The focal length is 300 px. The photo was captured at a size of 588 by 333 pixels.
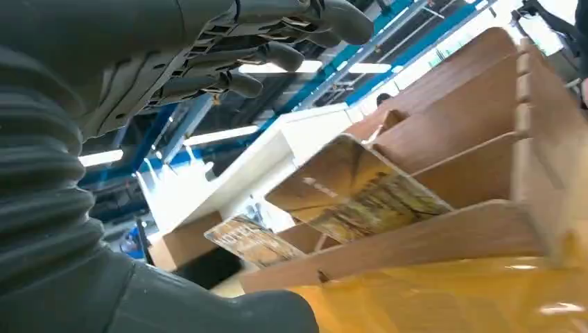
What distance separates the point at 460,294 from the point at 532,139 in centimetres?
5.8

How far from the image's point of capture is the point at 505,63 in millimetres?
157

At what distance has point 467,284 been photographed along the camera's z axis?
0.327 feet

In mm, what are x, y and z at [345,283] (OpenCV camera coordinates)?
(22, 55, 142)

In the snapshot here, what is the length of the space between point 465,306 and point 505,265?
2.3 cm

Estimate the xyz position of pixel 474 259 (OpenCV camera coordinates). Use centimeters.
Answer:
(5.7, 3.0, 9.6)

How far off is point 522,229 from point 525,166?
0.77 inches

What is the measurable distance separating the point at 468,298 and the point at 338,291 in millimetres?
62

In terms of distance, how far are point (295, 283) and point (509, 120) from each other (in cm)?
15.1

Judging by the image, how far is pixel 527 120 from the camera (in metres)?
0.103

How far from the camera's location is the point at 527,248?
0.278ft

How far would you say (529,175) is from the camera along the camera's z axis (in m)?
0.089

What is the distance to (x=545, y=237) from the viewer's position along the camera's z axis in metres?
0.082

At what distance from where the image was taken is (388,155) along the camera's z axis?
214 mm

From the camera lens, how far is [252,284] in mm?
211

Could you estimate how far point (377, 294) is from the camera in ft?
0.426

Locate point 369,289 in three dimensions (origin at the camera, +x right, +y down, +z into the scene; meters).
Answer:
(0.031, 0.054, 0.132)

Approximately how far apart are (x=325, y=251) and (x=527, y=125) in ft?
0.319
